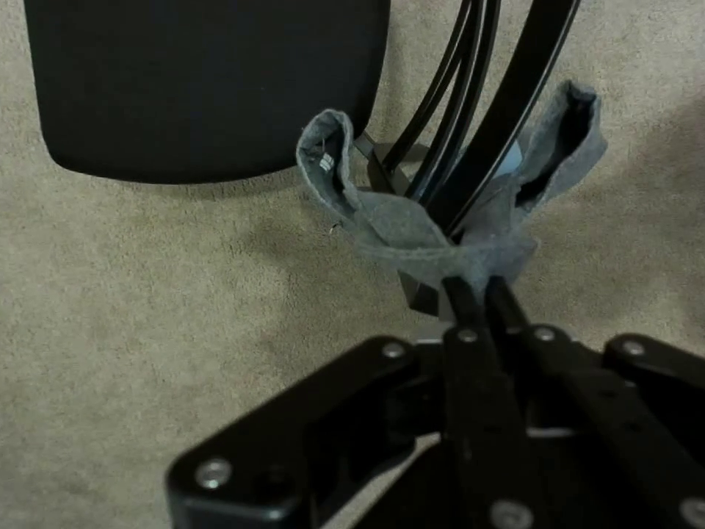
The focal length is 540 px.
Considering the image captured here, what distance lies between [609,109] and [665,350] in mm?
1032

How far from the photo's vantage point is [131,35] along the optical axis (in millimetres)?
636

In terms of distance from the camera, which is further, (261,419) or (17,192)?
(17,192)

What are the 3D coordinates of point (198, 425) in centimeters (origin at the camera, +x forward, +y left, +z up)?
(134.1, 37.5, -39.3)

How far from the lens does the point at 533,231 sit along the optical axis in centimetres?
108.7

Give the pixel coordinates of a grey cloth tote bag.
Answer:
(407, 223)

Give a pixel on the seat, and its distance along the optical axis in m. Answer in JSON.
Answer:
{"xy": [202, 88], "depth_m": 0.641}

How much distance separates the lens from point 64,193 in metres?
1.232

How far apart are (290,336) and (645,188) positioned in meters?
0.811

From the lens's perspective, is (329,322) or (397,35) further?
(329,322)

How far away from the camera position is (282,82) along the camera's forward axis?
2.079 ft

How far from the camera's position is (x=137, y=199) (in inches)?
47.59

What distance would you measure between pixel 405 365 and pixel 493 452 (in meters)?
0.038

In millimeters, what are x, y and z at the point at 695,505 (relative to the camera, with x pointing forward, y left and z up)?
(68, -45, -31)

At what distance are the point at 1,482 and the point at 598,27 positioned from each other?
1.785 meters

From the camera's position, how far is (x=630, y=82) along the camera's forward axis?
98.6 cm

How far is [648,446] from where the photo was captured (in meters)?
0.081

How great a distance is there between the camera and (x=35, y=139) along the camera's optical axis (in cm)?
121.0
